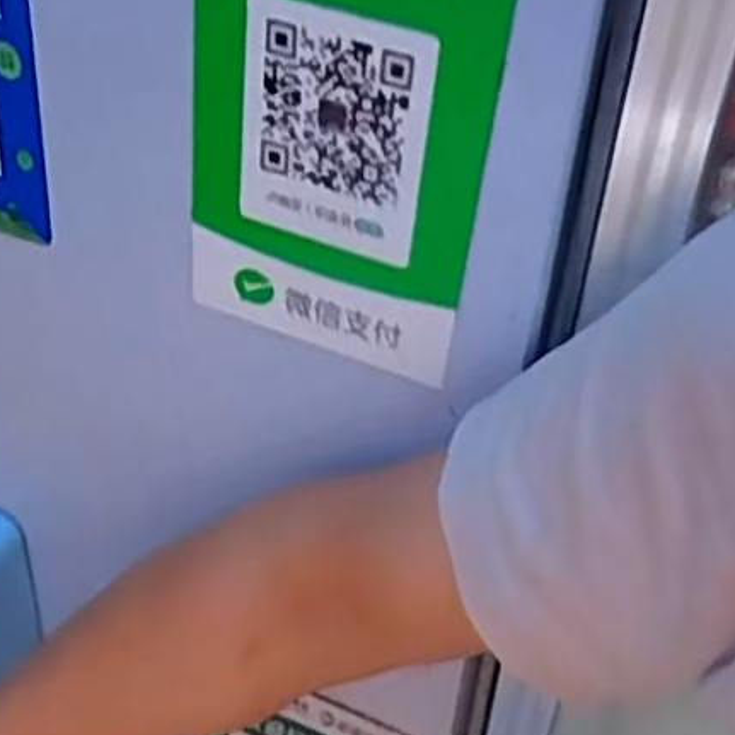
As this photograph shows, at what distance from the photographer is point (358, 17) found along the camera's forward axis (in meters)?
0.396

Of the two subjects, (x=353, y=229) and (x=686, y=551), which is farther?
(x=353, y=229)

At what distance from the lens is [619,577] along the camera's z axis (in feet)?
0.978

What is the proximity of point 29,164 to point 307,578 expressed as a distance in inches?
8.99

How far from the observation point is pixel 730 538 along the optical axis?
0.847ft

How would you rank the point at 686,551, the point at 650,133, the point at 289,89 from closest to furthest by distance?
the point at 686,551 → the point at 650,133 → the point at 289,89

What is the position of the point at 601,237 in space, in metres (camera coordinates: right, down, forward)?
(0.083, -0.046, 0.393)

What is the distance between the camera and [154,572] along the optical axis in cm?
47.5

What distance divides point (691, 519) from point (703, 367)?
0.038 meters

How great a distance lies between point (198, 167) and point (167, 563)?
0.168 meters

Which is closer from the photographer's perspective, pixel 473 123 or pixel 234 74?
pixel 473 123

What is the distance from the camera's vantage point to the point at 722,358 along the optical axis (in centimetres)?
25.7

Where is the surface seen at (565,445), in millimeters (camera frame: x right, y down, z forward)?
(58, 23, 322)

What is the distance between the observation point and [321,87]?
1.363ft

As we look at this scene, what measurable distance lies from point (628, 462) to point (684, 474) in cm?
2.3

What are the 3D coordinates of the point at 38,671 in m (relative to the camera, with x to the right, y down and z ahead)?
(-0.150, 0.138, 0.492)

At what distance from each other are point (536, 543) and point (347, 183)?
0.555 ft

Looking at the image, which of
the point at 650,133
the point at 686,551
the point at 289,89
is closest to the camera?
the point at 686,551

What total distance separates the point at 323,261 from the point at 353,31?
0.092 metres

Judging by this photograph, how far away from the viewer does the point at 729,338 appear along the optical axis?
0.259 m

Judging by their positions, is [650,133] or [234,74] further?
[234,74]

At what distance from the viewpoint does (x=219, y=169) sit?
1.497 feet

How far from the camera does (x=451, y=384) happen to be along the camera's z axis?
44.8 cm
